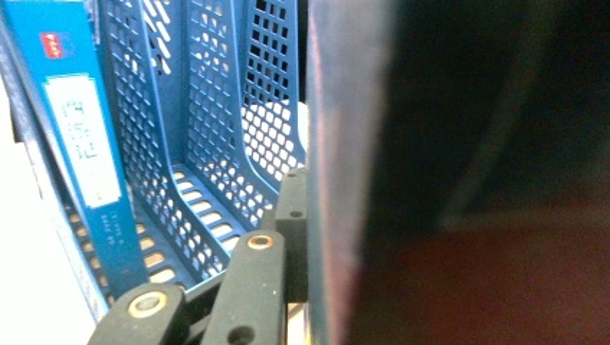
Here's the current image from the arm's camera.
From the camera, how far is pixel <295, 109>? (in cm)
39 centimeters
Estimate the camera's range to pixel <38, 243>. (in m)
0.30 meters
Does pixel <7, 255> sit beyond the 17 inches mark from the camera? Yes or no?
no
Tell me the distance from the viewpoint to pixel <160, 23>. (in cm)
34 centimeters
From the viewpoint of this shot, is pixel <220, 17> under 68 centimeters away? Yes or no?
yes
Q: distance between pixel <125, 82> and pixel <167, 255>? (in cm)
18 centimeters
